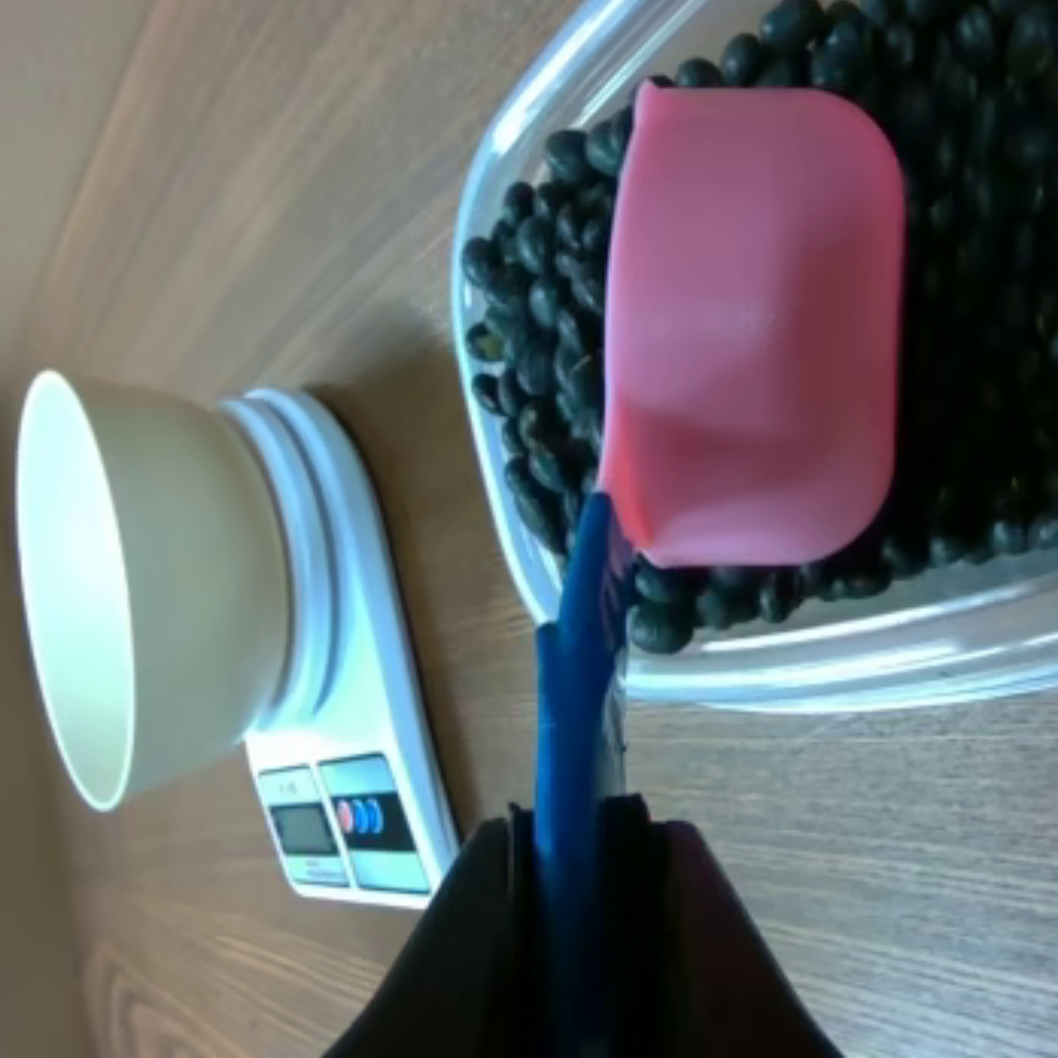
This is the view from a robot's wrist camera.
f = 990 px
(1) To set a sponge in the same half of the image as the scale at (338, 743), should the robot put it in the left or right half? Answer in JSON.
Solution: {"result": "left"}
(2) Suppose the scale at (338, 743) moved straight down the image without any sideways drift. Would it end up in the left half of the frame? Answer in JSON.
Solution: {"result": "yes"}
